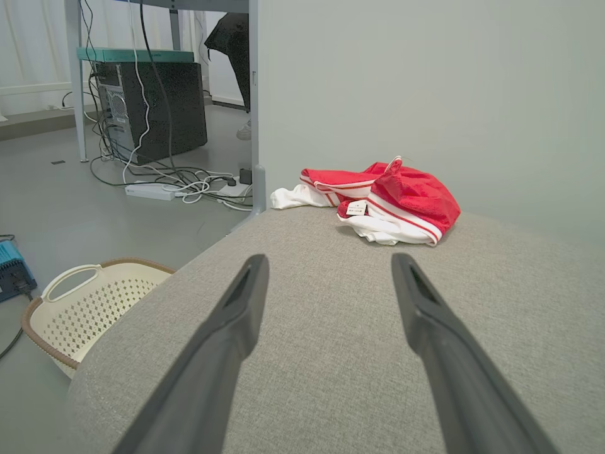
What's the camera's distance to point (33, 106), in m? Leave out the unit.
2.146
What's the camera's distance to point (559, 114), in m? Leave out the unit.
0.574
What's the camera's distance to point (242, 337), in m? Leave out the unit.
0.083
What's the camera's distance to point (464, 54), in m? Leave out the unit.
0.614
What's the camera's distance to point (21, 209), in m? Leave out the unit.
1.306
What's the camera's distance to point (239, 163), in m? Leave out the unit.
1.754
